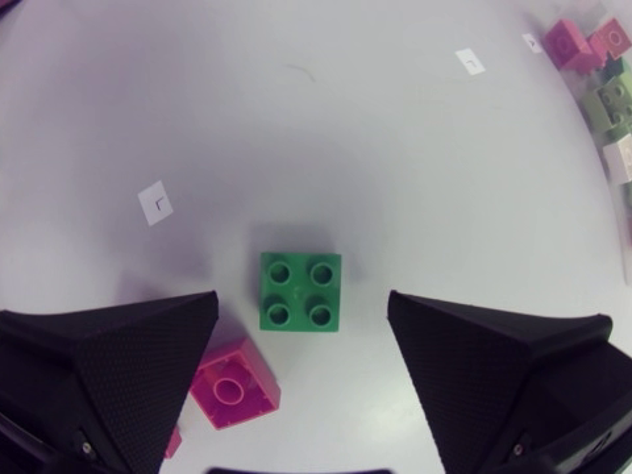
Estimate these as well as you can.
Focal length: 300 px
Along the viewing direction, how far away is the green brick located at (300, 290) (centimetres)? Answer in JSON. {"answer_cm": 11.6}
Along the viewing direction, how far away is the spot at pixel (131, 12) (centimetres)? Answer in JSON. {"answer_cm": 13.5}
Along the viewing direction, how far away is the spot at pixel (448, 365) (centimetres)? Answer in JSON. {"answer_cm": 6.8}
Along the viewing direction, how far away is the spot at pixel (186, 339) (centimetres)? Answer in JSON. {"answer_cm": 8.2}
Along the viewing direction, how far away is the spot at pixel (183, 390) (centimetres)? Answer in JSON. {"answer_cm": 7.9}
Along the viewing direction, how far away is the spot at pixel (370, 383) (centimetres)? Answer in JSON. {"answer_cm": 13.4}
